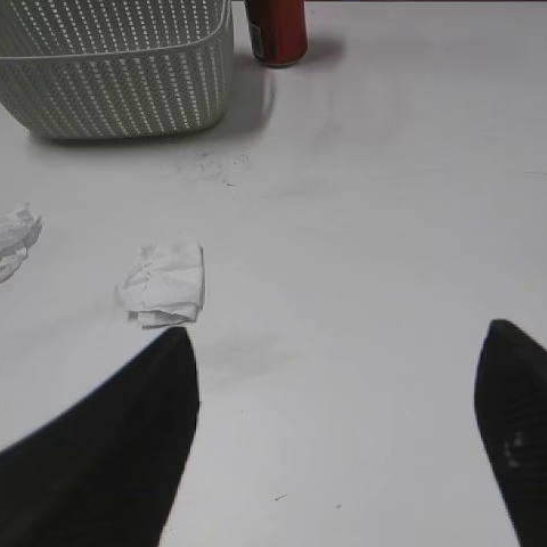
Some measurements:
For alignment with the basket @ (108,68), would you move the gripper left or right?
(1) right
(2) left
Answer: (2) left
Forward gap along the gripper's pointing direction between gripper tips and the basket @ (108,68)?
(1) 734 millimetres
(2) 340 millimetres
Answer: (2) 340 millimetres
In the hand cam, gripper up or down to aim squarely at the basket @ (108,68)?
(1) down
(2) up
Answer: (2) up
